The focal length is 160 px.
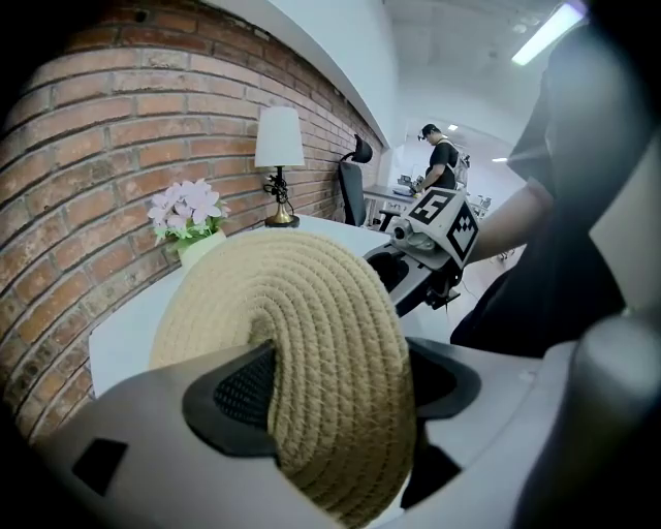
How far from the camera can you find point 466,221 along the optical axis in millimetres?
141

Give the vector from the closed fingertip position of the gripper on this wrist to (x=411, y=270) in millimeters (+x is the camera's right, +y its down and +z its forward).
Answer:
(85, -47, 61)

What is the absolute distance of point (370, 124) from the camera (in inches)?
44.72

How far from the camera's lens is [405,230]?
0.19m

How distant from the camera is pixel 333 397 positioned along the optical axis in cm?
8.1

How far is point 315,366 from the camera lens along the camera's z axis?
0.09 metres

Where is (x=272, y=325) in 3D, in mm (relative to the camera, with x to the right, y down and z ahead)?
(-42, 43, 100)

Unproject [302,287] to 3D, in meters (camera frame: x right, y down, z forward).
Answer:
(-0.021, 0.016, 0.105)

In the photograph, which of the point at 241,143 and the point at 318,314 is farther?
the point at 241,143

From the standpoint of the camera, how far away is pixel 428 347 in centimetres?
7.8

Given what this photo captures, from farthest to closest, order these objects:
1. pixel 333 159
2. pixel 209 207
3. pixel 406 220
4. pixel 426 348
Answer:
1. pixel 333 159
2. pixel 209 207
3. pixel 406 220
4. pixel 426 348

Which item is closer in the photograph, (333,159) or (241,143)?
(241,143)

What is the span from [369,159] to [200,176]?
1.10m

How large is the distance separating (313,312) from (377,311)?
4.2 centimetres

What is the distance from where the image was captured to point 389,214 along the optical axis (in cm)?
120.3

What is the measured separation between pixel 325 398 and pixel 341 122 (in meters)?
1.28

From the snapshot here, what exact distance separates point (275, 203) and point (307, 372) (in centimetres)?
64.1

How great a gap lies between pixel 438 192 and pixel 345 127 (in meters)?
1.15

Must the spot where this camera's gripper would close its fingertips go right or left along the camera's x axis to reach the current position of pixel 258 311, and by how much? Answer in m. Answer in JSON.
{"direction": "left", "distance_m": 0.061}

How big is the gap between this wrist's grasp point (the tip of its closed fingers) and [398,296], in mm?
82

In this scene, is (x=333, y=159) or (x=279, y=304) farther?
(x=333, y=159)

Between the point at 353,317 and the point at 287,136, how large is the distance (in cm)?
50.9

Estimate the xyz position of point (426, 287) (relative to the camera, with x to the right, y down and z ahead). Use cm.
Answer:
(10.6, 2.6, 15.9)

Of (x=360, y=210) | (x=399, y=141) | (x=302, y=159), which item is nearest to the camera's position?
(x=302, y=159)

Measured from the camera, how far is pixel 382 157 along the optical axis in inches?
87.29

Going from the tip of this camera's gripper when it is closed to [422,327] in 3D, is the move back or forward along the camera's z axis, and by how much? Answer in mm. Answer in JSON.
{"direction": "forward", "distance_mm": 143}

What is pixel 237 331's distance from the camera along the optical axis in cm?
10.0
